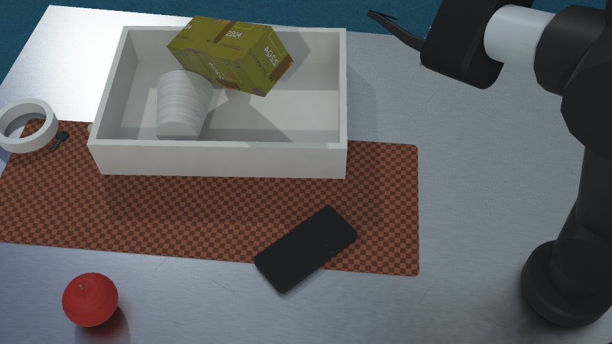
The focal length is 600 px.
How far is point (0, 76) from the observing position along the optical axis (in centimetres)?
234.4

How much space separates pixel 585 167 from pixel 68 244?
2.246ft

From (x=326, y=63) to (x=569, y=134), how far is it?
42.4 centimetres

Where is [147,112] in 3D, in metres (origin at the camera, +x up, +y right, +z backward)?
(0.099, -0.266, -1.007)

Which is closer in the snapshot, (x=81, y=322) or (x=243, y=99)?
(x=81, y=322)

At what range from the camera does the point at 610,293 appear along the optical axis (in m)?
0.775

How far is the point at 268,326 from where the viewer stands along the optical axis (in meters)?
0.791

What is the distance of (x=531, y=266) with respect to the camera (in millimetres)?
798

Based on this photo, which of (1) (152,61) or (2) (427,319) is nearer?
(2) (427,319)

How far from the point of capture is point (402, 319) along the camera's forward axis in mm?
794

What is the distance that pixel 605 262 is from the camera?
660mm

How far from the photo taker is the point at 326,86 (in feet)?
3.406

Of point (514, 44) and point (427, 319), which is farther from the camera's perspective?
point (427, 319)

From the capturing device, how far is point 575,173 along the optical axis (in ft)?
3.046

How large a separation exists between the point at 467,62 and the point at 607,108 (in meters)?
0.140

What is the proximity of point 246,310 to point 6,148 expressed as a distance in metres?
0.484

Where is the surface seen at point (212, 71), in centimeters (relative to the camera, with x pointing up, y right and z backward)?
(15.2, -14.2, -90.9)

